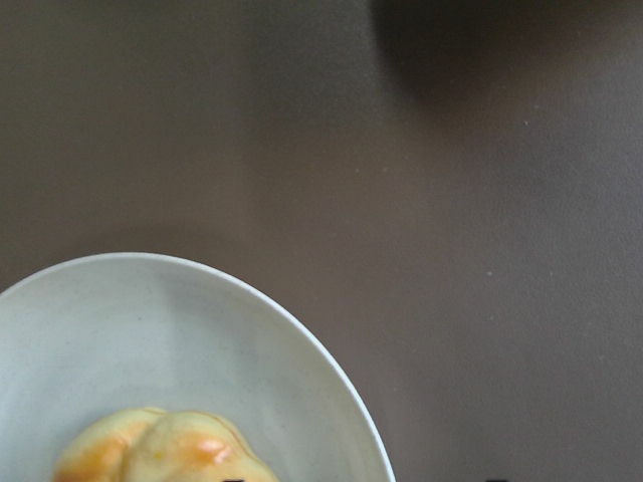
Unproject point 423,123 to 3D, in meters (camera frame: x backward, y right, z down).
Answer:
(-0.180, 0.039, -0.045)

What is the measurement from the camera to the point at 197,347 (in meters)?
0.188

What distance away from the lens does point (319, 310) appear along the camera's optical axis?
0.184 meters

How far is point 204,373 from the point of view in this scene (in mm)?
188

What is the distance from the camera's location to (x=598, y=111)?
0.167 meters

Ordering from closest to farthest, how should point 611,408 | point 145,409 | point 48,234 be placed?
point 611,408 < point 145,409 < point 48,234

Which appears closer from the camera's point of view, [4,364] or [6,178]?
[4,364]

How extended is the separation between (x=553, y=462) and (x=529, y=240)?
79 millimetres

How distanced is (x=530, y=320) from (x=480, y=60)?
99 millimetres

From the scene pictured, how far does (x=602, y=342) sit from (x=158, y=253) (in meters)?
0.176

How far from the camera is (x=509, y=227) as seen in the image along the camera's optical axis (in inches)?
6.76

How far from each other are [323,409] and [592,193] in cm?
12.4

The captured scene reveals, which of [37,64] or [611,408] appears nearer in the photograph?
[611,408]

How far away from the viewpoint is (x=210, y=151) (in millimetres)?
197

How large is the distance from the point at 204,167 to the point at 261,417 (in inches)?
4.12

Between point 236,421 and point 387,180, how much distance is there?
0.112 m

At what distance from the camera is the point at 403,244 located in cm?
17.9

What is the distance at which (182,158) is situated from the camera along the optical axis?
200 mm

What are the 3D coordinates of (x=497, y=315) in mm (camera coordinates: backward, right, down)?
(-171, 64, 28)

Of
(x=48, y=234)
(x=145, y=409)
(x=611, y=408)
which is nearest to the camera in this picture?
(x=611, y=408)

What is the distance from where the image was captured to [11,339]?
0.189m

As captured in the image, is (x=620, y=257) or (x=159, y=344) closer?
(x=620, y=257)

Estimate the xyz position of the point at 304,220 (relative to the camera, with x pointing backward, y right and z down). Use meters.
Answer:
(-0.187, -0.007, -0.008)
